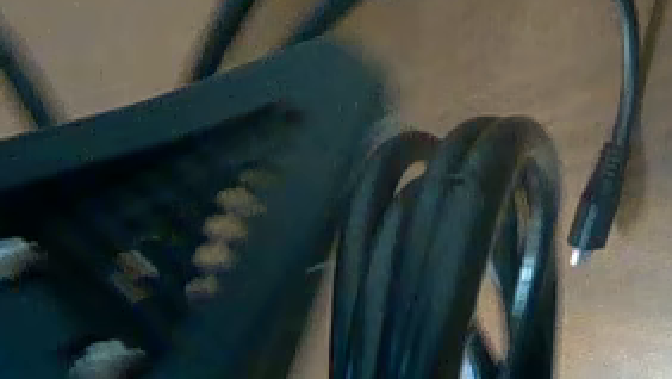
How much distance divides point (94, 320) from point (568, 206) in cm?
23.7

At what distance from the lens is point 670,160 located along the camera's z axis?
24.5 centimetres

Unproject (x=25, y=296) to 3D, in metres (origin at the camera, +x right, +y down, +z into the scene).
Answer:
(-0.041, 0.014, 0.105)

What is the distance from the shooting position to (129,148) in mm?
117

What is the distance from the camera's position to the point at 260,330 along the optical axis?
0.344 feet

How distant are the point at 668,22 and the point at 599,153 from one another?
0.055 m

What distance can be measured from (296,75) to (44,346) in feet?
0.184

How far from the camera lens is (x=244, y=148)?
0.400ft

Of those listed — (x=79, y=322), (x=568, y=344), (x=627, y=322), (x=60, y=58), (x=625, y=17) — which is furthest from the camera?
(x=60, y=58)

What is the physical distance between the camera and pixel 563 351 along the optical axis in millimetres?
325

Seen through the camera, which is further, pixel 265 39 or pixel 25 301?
pixel 265 39

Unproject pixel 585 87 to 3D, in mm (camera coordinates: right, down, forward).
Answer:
(92, -38, 282)

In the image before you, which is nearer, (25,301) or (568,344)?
(25,301)

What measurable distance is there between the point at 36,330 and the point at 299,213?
39mm

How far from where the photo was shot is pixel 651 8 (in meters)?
0.244

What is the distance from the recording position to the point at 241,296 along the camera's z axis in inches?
4.22

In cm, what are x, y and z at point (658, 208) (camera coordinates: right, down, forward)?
(11.0, 0.6, 25.5)

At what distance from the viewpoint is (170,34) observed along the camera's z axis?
0.859 meters

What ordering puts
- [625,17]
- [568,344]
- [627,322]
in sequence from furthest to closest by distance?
[568,344], [627,322], [625,17]

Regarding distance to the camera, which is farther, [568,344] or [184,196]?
[568,344]

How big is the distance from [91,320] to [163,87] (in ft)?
2.531

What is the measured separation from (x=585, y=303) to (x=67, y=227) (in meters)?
0.240

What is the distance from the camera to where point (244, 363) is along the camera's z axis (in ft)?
0.335
